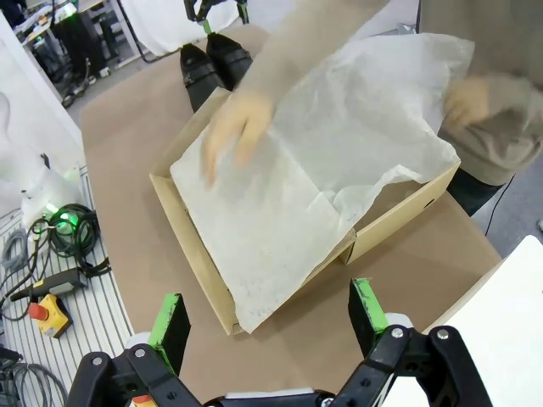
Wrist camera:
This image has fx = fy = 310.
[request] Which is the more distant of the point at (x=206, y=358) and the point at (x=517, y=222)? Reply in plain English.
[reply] Seen from the camera, of the point at (x=206, y=358) and the point at (x=517, y=222) the further one is the point at (x=517, y=222).
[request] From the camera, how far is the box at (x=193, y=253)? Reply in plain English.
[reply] The depth of the box at (x=193, y=253) is 468 millimeters.
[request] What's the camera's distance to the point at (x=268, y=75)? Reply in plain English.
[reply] The scene depth at the point at (x=268, y=75) is 366 millimeters.
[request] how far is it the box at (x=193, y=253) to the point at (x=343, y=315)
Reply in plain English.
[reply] Going straight from the box at (x=193, y=253) to the point at (x=343, y=315) covers 248 millimeters.
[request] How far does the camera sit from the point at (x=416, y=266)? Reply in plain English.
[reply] The camera's distance to the point at (x=416, y=266) comes out to 445 millimeters.
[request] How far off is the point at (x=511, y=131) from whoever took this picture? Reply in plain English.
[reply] The distance between the lens and the point at (x=511, y=131) is 414 millimeters.
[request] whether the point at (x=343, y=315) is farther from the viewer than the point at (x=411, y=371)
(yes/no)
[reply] yes
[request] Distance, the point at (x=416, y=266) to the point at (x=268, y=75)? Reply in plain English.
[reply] The 3D distance between the point at (x=416, y=266) and the point at (x=268, y=75) comes to 359 millimeters.
